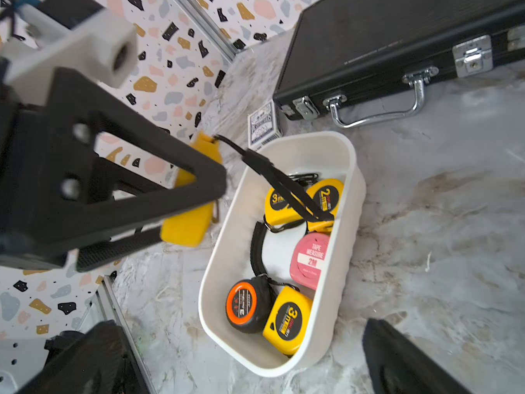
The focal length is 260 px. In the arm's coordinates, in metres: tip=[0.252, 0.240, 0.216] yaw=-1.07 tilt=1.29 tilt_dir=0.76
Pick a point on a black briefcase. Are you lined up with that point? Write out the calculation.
Black briefcase: pixel (435, 17)
Where the gripper would land if lowered vertically: (412, 389)
Offset right in the image ≈ 0.153 m
Offset up in the image ≈ 0.280 m
Image right, in the arm's axes = (cos(yaw), sin(yaw)) = (cos(-1.07), sin(-1.07)) = (0.480, -0.877)
Image up, in the arm's axes = (-sin(yaw), cos(yaw)) = (0.877, 0.480)
Move = offset right · image right + offset up · image up = 0.153 · (0.480, -0.877) + 0.280 · (0.877, 0.480) = (0.319, 0.000) m
New position = tip + move = (0.252, 0.240) + (0.319, 0.000) = (0.571, 0.240) m
Distance to move = √(0.319² + 0.000²) = 0.319 m
Lined up (within 0.02 m)? 0.319 ≥ 0.02, so no
